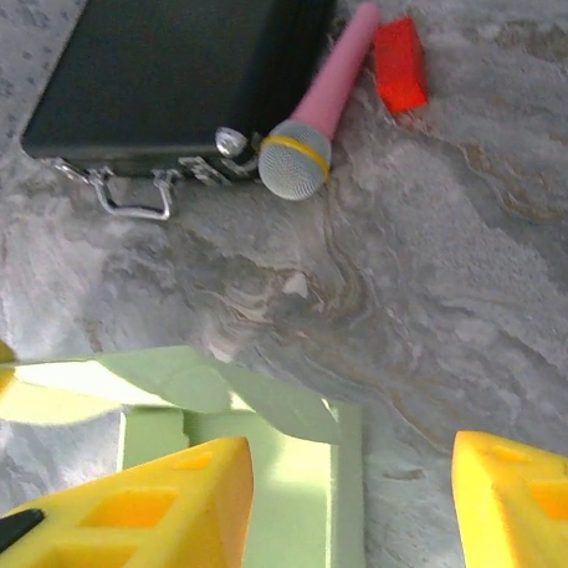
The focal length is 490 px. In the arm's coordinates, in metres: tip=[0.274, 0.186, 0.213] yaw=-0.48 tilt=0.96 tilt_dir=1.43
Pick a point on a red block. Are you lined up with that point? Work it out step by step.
Red block: pixel (398, 62)
Spot straight below the gripper: (516, 482)
Error right in the image ≈ -0.029 m
Error up in the image ≈ 0.275 m
Image right, in the arm's axes = (cos(yaw), sin(yaw)) = (cos(-0.48), sin(-0.48)) = (0.887, -0.462)
Image up, in the arm's axes = (-sin(yaw), cos(yaw)) = (0.462, 0.887)
Move = error right · image right + error up · image up = -0.029 · (0.887, -0.462) + 0.275 · (0.462, 0.887) = (0.101, 0.257) m
Goal = tip + move = (0.274, 0.186) + (0.101, 0.257) = (0.375, 0.443) m
Length of the move = √(0.101² + 0.257²) = 0.276 m
Lined up (within 0.02 m)? 0.276 ≥ 0.02, so no
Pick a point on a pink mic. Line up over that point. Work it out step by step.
Pink mic: pixel (321, 100)
Spot straight below the gripper: (516, 482)
Error right in the image ≈ -0.091 m
Error up in the image ≈ 0.265 m
Image right, in the arm's axes = (cos(yaw), sin(yaw)) = (cos(-0.48), sin(-0.48)) = (0.887, -0.462)
Image up, in the arm's axes = (-sin(yaw), cos(yaw)) = (0.462, 0.887)
Move = error right · image right + error up · image up = -0.091 · (0.887, -0.462) + 0.265 · (0.462, 0.887) = (0.042, 0.277) m
Goal = tip + move = (0.274, 0.186) + (0.042, 0.277) = (0.316, 0.463) m
Length of the move = √(0.042² + 0.277²) = 0.280 m
Lined up before moving (within 0.02 m)? 0.280 ≥ 0.02, so no
